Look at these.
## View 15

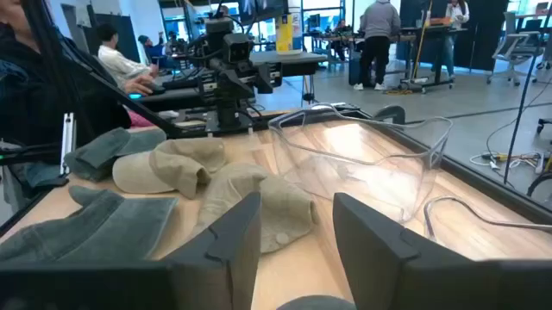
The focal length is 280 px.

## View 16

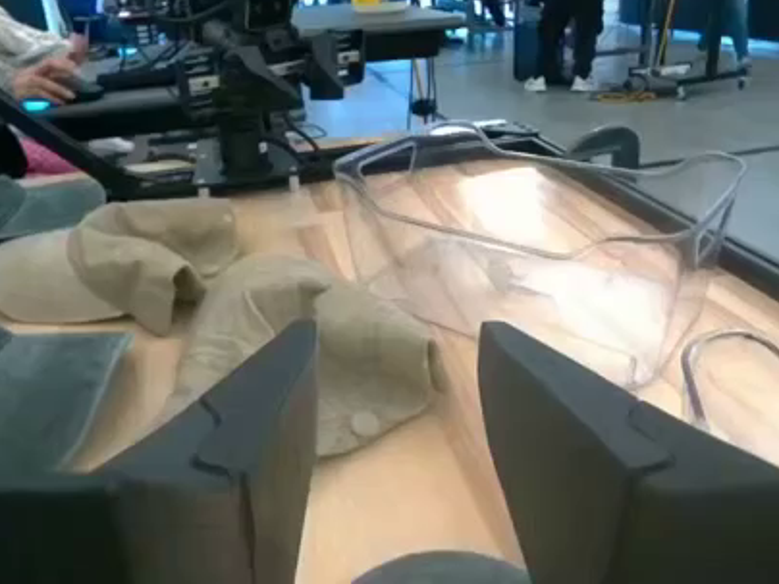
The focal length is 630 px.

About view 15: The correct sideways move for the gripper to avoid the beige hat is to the right.
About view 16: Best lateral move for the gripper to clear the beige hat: right.
